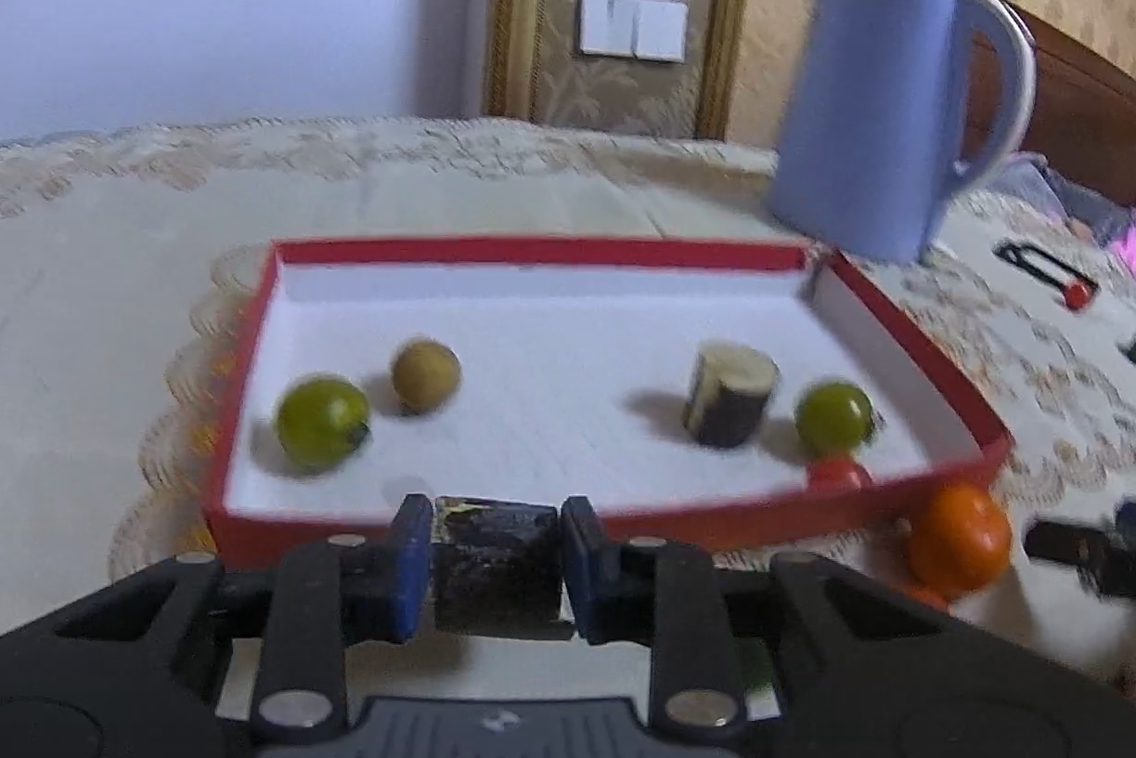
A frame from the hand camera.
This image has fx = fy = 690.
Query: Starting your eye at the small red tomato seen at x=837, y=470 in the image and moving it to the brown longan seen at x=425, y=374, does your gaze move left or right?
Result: left
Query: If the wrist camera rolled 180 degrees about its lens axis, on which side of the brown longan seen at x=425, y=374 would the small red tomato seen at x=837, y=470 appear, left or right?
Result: left
